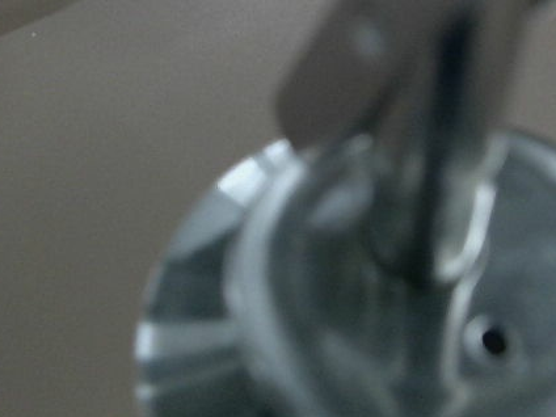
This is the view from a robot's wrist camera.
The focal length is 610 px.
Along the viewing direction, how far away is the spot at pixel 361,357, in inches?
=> 4.8 inches
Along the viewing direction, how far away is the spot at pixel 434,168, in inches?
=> 4.0 inches
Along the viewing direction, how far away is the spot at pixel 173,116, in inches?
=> 12.0 inches
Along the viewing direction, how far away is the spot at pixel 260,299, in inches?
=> 5.2 inches
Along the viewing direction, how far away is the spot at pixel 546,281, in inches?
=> 5.2 inches
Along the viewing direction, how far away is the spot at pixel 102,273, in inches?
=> 10.1 inches
